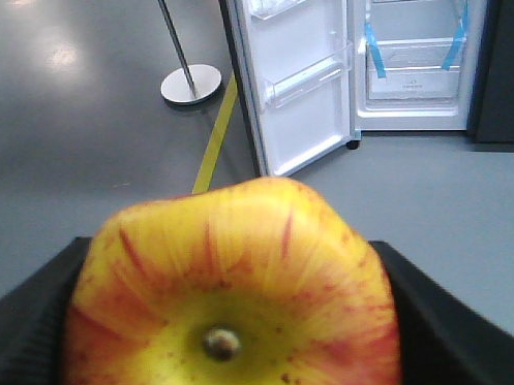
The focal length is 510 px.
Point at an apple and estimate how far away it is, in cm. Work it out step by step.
Location: (229, 299)
Opposite edges: (72, 295), (391, 295)
Apparent size = 391 - 72 = 319 px
Physical size ≈ 5.8 cm
Distance = focal length · physical size / apparent size = 510 · 5.8 / 319 = 9.3 cm
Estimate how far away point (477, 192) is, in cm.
155.3
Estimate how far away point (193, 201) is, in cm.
9.4
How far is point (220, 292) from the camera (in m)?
0.09
